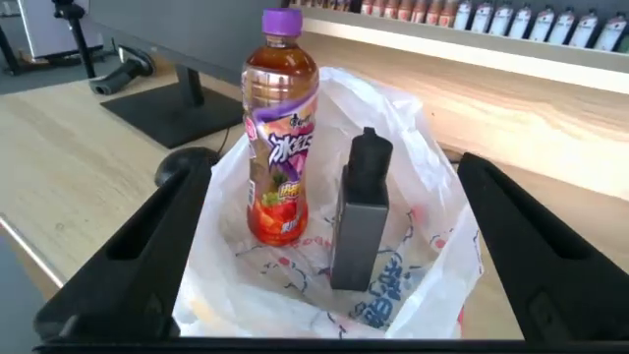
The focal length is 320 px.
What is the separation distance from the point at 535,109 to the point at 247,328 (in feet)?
1.485

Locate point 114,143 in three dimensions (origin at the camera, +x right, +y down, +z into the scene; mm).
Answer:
(-297, -54, 480)

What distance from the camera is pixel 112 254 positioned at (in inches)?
2.96

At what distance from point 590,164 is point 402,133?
302mm

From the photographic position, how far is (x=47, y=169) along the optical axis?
1.375 feet

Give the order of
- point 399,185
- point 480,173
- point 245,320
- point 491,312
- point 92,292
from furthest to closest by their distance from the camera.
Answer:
point 399,185
point 491,312
point 245,320
point 480,173
point 92,292

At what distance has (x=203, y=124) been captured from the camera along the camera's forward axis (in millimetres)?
519

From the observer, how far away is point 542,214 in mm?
89

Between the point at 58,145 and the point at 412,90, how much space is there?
0.543m

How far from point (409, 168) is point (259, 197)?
154mm

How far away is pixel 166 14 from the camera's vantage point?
1.513 ft

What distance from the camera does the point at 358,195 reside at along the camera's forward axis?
23.7 centimetres

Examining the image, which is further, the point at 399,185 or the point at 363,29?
the point at 363,29

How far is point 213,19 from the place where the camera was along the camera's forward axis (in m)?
0.400

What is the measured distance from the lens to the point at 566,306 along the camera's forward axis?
7.3cm

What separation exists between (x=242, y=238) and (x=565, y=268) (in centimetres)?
27.8

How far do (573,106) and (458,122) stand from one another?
141 millimetres

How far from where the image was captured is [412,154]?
32.3 centimetres

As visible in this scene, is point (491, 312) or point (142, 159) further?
point (142, 159)

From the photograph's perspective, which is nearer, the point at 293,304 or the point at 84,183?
the point at 293,304

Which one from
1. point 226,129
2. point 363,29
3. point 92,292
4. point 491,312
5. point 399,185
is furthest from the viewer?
point 226,129

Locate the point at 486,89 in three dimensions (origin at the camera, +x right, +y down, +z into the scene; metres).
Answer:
(0.248, -0.126, 0.454)

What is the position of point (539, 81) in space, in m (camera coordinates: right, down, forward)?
(0.295, -0.128, 0.415)
